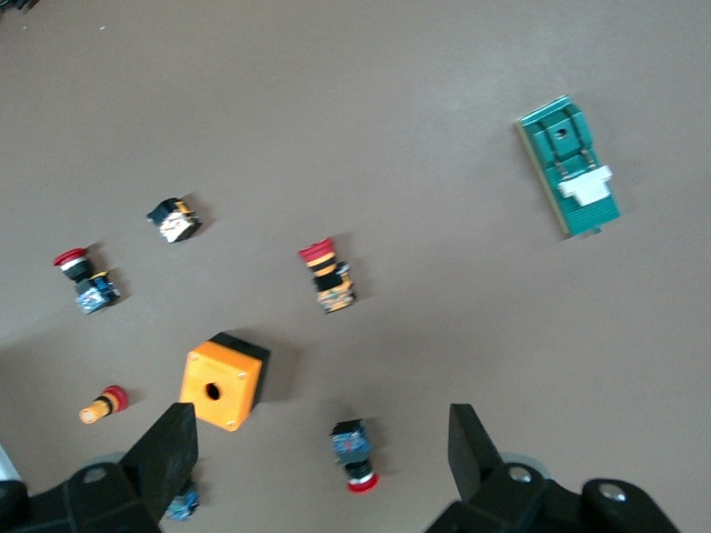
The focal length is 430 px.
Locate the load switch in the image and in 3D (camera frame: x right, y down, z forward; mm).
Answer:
[568,167], at (183, -91, 375)

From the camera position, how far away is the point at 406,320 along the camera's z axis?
1.548ft

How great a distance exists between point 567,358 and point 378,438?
0.231 metres

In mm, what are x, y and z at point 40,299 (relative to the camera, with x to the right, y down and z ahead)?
(-433, 38, 580)

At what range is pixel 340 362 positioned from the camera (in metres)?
0.501

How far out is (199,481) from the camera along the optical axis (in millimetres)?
588

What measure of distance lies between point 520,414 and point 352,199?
29.6 cm

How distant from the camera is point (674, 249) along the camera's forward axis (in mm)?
398

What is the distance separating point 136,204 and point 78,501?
48.7 centimetres

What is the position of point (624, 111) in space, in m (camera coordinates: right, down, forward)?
(0.240, -0.144, 0.384)

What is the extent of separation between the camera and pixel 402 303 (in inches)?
18.45

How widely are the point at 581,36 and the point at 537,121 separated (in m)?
0.091

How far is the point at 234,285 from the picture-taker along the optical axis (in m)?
0.509

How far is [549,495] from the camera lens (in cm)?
10.2

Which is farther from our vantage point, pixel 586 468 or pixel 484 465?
pixel 586 468

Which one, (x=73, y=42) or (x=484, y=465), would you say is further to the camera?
(x=73, y=42)

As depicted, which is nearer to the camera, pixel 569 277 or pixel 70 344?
pixel 569 277

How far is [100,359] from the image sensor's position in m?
0.580
